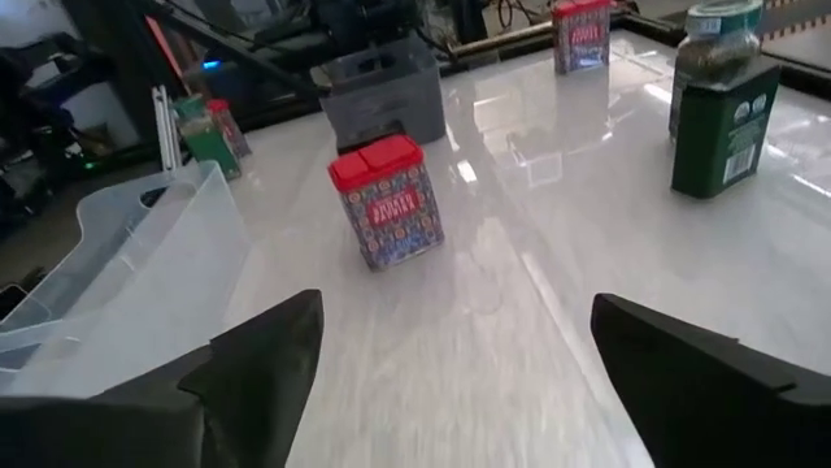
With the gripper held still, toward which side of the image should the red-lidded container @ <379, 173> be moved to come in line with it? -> right
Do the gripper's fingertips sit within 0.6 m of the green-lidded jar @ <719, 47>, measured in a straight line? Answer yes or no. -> yes
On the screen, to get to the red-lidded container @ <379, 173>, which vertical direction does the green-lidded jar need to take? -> down
